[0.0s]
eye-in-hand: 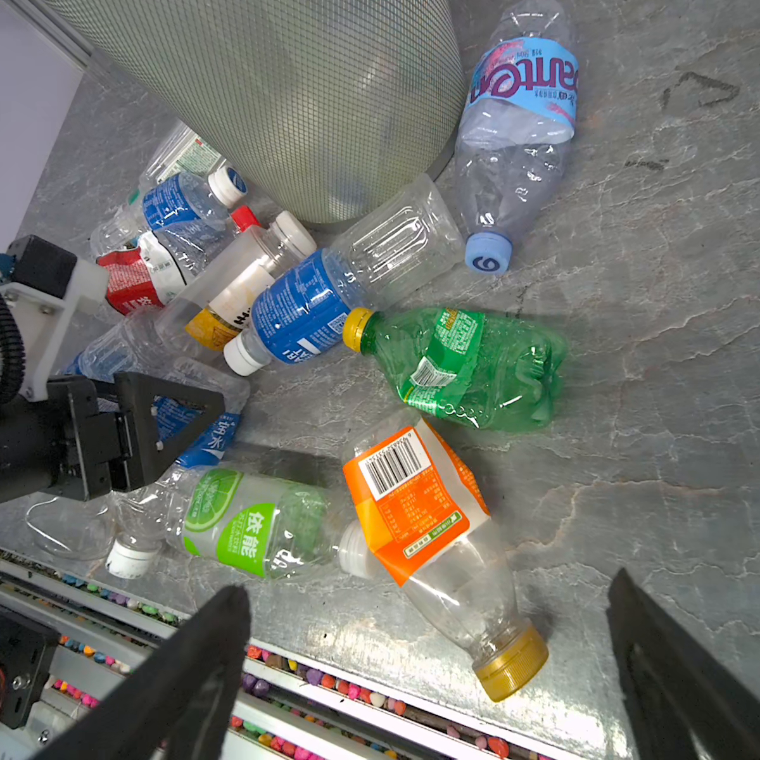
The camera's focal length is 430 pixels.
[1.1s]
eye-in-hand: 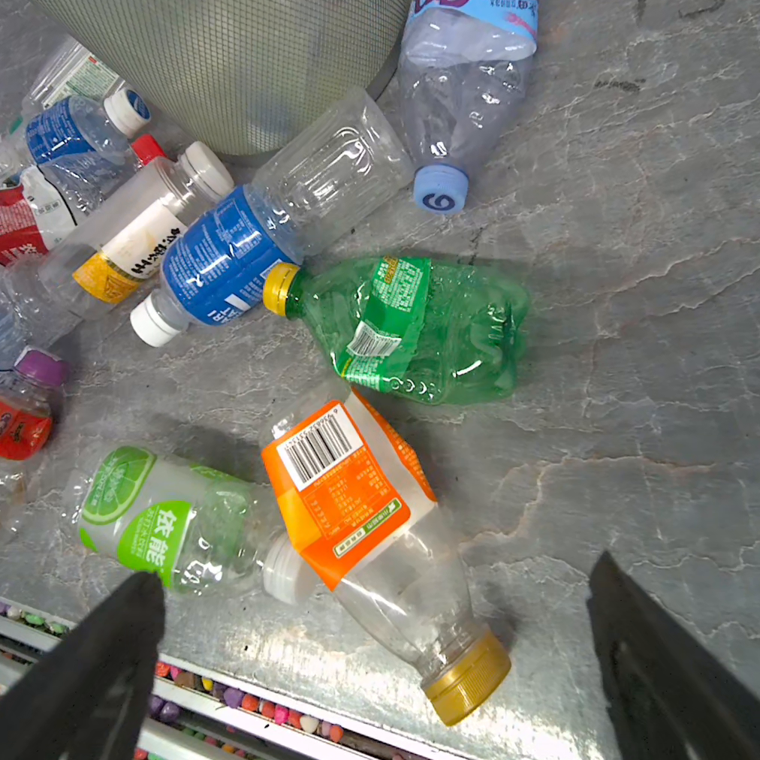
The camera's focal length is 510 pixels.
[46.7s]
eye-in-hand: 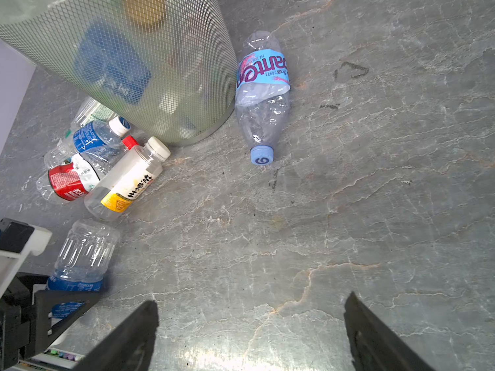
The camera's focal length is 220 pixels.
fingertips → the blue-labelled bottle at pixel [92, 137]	43.7 cm.
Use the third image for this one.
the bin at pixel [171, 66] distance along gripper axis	23.2 cm.
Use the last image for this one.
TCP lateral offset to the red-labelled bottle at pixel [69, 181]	Left by 30.3 cm.
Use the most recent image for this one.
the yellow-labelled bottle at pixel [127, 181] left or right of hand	Left.
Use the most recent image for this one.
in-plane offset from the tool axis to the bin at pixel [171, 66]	Left by 9.0 cm, up by 9.0 cm.
